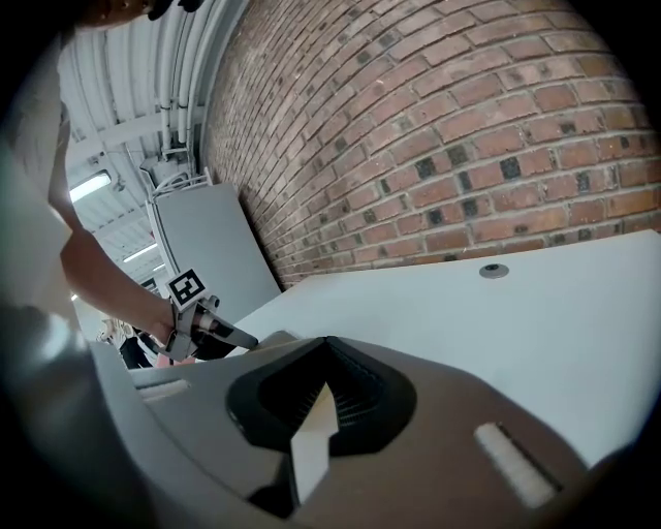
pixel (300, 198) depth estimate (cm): 61.8
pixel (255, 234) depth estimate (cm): 109.8
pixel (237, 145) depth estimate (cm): 77.1
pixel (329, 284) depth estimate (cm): 56.2
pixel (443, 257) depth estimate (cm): 35.8
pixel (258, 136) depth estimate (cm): 61.2
